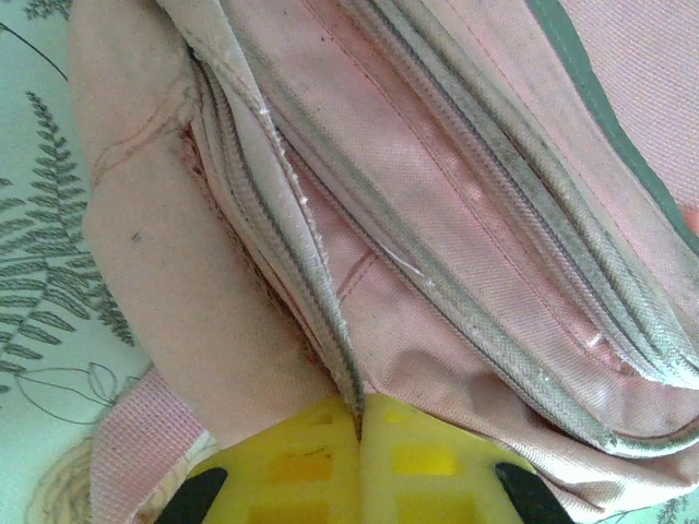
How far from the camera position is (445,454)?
71mm

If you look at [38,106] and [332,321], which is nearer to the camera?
[332,321]

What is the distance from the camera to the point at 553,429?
13.2cm

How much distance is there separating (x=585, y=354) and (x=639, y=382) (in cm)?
2.5

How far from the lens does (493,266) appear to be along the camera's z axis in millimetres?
130

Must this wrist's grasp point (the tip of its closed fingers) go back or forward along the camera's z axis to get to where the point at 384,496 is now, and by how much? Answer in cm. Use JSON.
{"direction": "back", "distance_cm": 3.6}

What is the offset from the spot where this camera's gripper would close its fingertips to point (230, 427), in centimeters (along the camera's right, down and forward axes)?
(-3.3, 0.8, 1.6)

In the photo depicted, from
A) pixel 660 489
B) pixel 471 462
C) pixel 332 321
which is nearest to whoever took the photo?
pixel 471 462

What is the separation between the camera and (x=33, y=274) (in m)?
0.12

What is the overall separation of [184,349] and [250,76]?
7.0 centimetres

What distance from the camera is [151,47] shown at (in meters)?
0.11

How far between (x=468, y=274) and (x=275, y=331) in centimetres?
5.9

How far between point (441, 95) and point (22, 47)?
123 millimetres

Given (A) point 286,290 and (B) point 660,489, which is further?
(B) point 660,489

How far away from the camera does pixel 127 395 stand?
0.411 ft

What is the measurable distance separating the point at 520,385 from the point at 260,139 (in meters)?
0.10

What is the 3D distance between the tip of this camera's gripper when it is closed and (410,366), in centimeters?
3.7

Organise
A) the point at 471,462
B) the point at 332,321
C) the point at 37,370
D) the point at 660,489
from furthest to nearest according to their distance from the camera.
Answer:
the point at 660,489, the point at 37,370, the point at 332,321, the point at 471,462

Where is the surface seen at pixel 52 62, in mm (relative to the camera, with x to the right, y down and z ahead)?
(-90, -60, 126)

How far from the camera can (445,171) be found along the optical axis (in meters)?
0.13

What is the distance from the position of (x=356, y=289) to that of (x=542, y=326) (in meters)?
0.06

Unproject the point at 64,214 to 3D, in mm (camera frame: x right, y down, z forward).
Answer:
(-84, -14, 123)

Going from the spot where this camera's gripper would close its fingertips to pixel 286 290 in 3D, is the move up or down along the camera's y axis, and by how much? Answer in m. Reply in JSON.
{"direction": "up", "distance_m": 0.028}

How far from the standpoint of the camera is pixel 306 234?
0.319 ft

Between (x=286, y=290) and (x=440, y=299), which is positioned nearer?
(x=286, y=290)

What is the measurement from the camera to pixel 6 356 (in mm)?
114

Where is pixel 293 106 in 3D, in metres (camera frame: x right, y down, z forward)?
(-0.016, -0.043, 0.116)
